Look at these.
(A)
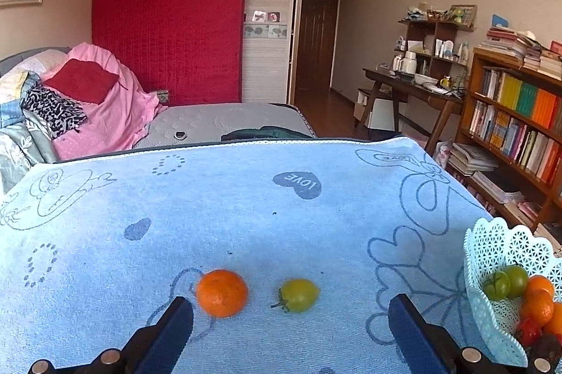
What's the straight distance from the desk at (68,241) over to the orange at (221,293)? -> 21.3 cm
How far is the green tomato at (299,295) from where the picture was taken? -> 20.8 cm
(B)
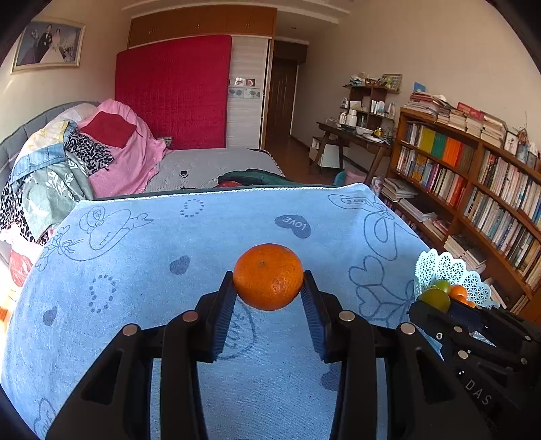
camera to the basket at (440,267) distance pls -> 26.3 cm
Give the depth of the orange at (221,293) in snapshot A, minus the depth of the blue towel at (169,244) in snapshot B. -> -11.5 cm
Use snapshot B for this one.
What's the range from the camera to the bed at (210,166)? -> 159.9 cm
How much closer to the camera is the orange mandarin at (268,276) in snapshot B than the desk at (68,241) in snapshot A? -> 14.1 cm
